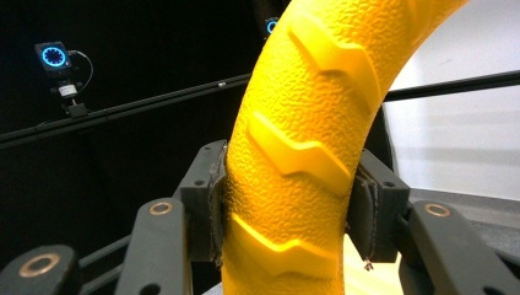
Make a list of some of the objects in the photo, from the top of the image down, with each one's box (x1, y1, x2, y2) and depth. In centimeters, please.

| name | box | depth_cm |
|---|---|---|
| black curtain | [0, 0, 264, 294] | 91.7 |
| motion capture camera | [265, 17, 278, 37] | 123.9 |
| motion capture camera | [34, 42, 72, 79] | 79.0 |
| black metal rail | [0, 70, 520, 150] | 95.9 |

